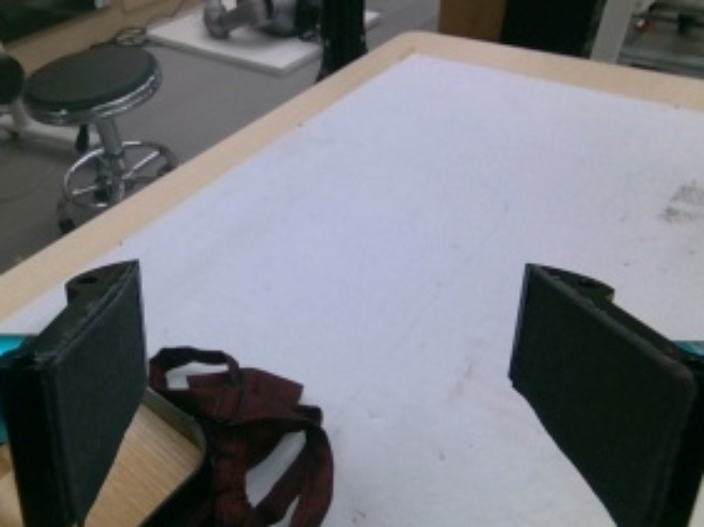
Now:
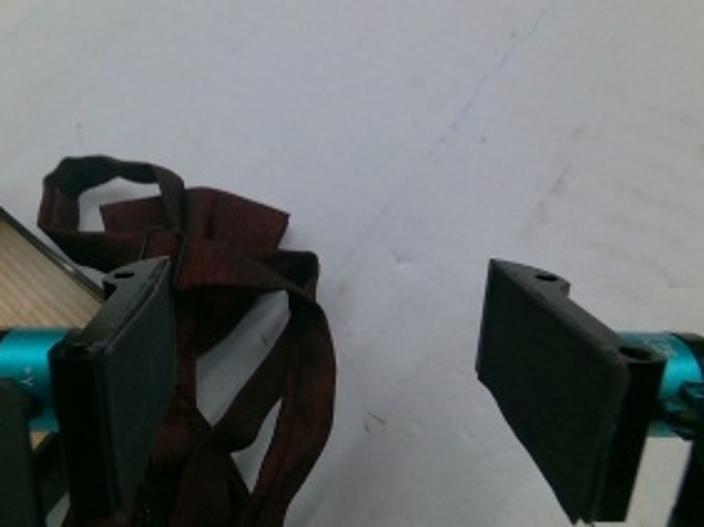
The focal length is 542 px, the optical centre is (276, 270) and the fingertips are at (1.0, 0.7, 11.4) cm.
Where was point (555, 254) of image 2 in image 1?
[469, 413]
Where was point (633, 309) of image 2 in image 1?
[517, 447]
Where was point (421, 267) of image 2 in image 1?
[386, 420]
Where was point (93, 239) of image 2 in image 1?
[186, 394]
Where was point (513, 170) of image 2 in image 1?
[441, 363]
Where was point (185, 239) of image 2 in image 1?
[244, 394]
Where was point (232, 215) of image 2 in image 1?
[268, 383]
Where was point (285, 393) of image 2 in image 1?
[303, 486]
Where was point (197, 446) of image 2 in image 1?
[249, 516]
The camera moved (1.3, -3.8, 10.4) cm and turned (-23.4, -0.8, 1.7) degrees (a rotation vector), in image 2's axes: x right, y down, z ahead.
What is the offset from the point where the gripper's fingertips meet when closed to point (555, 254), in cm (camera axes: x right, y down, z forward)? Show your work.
Same point in image 1: (469, 413)
Lens distortion: small
Without the rotation = (469, 413) rotated by (23.4, 0.8, -1.7) degrees = (474, 182)
Disparity in x = 474 − 555 = -81 px
Pixels from centre = 474 − 276 = 198 px
Depth = (focal length × move right − pixels from centre × move ahead) / disparity = (542 × 1.3 − 198 × 10.4) / (-81) = (704.6 − 2059.2) / (-81) = -1354.6 / (-81) = 16.7 cm
Right of the camera = (x − centre x) × depth / focal length = (555 − 276) × 16.7 / 542 = 8.6 cm
Down from the camera = (y − centre y) × depth / focal length = (254 − 270) × 16.7 / 542 = -0.5 cm
From the fingertips = (right, down, depth) − fingertips = (8.6, -0.5, 16.7) − (1.0, 0.7, 11.4) = (7.6, -1.2, 5.3) cm
Would closing now pinch that exact spot? no
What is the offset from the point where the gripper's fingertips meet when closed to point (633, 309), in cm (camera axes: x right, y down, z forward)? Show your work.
Same point in image 1: (517, 447)
Lens distortion: small
Without the rotation = (517, 447) rotated by (23.4, 0.8, -1.7) degrees = (517, 213)
Disparity in x = 517 − 633 = -116 px
Pixels from centre = 517 − 276 = 241 px
Depth = (focal length × move right − pixels from centre × move ahead) / disparity = (542 × 1.3 − 241 × 10.4) / (-116) = (704.6 − 2506.4) / (-116) = -1801.8 / (-116) = 15.5 cm
Right of the camera = (x − centre x) × depth / focal length = (633 − 276) × 15.5 / 542 = 10.2 cm
Down from the camera = (y − centre y) × depth / focal length = (309 − 270) × 15.5 / 542 = 1.1 cm
From the fingertips = (right, down, depth) − fingertips = (10.2, 1.1, 15.5) − (1.0, 0.7, 11.4) = (9.2, 0.4, 4.1) cm
Would closing now pinch that exact spot? no
